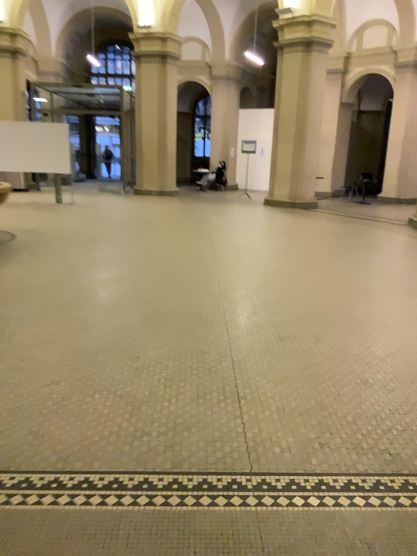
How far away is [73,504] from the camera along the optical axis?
1.81m

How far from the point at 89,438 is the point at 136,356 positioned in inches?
37.6

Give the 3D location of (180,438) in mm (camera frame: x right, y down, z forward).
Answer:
(-132, 808, 2238)

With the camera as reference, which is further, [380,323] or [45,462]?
[380,323]

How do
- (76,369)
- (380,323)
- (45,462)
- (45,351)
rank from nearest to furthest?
(45,462) < (76,369) < (45,351) < (380,323)

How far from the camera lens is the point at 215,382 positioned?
2.81 metres

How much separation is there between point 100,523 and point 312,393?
1435 mm

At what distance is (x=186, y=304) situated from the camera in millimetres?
4188

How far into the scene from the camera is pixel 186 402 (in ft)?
8.46

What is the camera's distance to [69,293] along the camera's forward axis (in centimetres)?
438

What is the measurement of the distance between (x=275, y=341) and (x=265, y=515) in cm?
175

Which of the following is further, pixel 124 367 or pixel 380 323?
pixel 380 323

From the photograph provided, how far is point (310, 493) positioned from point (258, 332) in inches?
70.1

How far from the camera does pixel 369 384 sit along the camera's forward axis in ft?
9.30

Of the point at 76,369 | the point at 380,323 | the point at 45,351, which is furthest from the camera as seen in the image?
the point at 380,323

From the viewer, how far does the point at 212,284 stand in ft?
15.6

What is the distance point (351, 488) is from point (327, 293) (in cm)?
285

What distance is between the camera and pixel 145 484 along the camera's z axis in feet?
6.28

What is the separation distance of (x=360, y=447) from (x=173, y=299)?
7.88 feet

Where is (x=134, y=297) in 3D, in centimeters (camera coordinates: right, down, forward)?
(-68, 24, 431)

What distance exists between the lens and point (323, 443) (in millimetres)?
2227

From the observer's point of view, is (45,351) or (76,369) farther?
(45,351)

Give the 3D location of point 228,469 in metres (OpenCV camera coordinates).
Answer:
(0.09, 0.86, 2.03)
